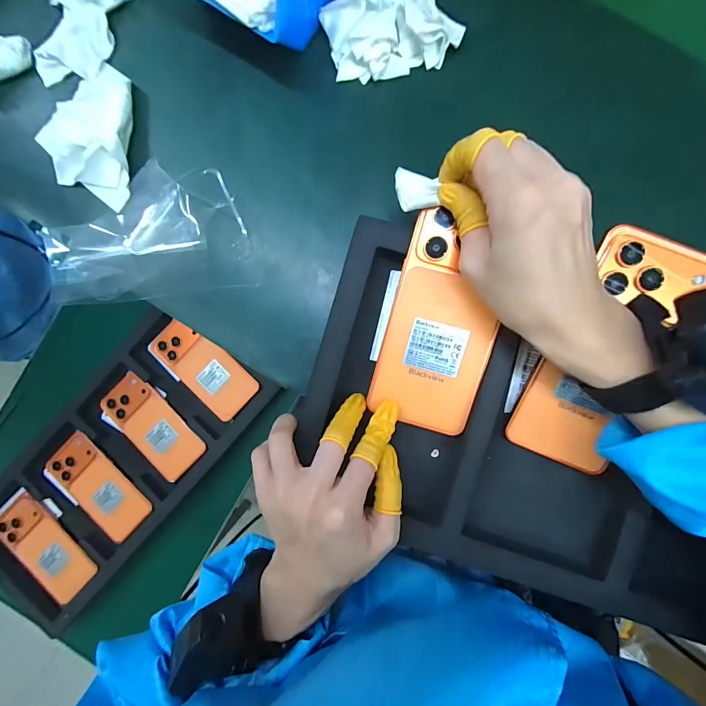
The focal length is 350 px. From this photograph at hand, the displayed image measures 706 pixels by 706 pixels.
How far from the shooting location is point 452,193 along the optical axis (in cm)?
22.0

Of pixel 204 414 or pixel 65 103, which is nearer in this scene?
pixel 65 103

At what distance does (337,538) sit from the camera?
0.692 ft

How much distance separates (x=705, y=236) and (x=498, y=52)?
0.676 ft

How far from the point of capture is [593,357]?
0.621 feet

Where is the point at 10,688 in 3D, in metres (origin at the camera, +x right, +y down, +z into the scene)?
(-1.151, 1.125, 1.175)

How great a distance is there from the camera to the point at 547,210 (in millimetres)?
174

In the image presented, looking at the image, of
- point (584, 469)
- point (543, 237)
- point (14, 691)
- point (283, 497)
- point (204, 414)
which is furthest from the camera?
point (14, 691)

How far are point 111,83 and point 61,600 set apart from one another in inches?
25.19

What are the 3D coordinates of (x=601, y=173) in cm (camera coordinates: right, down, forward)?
(18.8, -13.6, 26.5)

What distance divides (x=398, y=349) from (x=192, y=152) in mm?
238

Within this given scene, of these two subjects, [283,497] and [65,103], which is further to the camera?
[65,103]

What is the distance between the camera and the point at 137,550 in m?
0.488

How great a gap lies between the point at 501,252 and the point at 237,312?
205 mm

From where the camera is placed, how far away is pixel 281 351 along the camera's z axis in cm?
29.4

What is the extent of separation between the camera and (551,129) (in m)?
0.270

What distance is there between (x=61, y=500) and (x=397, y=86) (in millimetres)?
670

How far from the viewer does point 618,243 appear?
227 mm

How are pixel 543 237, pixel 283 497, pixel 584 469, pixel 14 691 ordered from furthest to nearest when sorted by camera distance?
pixel 14 691, pixel 584 469, pixel 283 497, pixel 543 237

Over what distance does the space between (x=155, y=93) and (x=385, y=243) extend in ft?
0.788

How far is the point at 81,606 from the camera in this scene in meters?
0.478

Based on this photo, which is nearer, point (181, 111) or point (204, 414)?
point (181, 111)

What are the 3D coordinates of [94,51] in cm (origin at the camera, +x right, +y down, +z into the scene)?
(-21.6, -25.2, 29.3)
